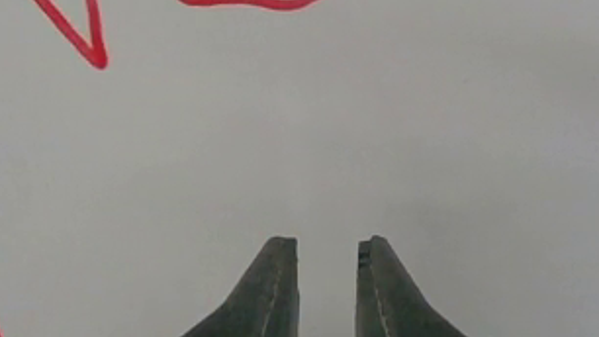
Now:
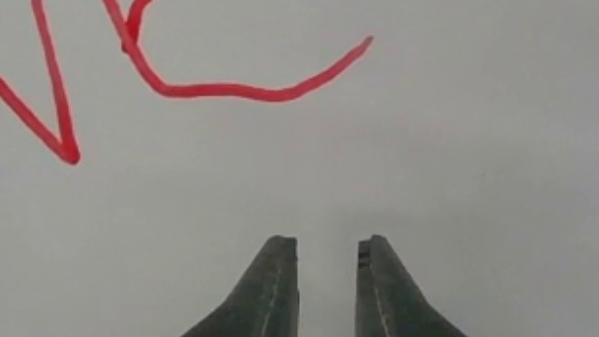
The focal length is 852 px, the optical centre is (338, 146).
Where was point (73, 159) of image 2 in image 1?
[101, 64]
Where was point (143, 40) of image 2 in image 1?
out of view
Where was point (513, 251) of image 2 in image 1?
[495, 151]
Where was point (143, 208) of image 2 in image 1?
[164, 111]
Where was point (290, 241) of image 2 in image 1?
on the gripper
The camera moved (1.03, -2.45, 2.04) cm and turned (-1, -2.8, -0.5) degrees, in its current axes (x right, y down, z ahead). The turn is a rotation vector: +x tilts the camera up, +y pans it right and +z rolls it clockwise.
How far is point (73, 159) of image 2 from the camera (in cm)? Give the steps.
Match in image 1: (101, 64)
Lens distortion: small
With the camera's turn undone = (101, 64) rotated by (1, 2.8, 0.5) degrees = (146, 48)
Disparity in y = 48 − 159 = -111 px
Pixels from centre = 48 − 146 = -98 px
Depth = (focal length × move down − pixels from centre × move ahead) ÷ disparity = (852 × (-2.45) − (-98) × 2.04) ÷ (-111) = (-2087.4 − (-199.92)) ÷ (-111) = -1887.48 ÷ (-111) = 17.0 cm
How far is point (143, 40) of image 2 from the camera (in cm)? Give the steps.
Match in image 1: out of view, so can't triangulate
Estimated depth ≈ 16.1 cm
